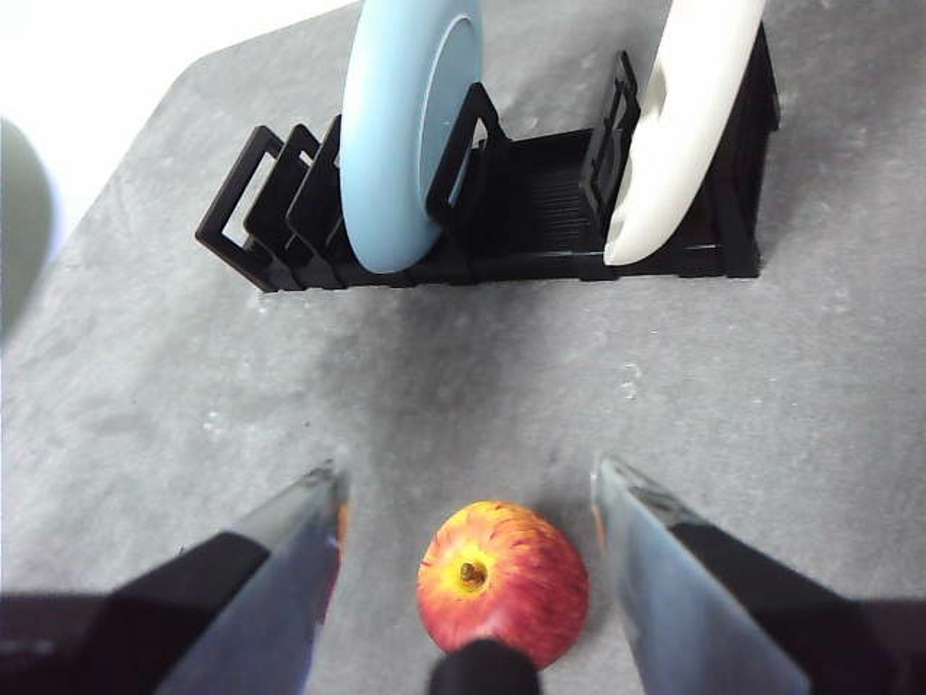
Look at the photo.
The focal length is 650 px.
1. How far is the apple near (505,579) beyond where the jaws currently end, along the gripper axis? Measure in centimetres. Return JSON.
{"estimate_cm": 9.6}
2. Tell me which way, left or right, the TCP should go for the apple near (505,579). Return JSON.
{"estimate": "right"}
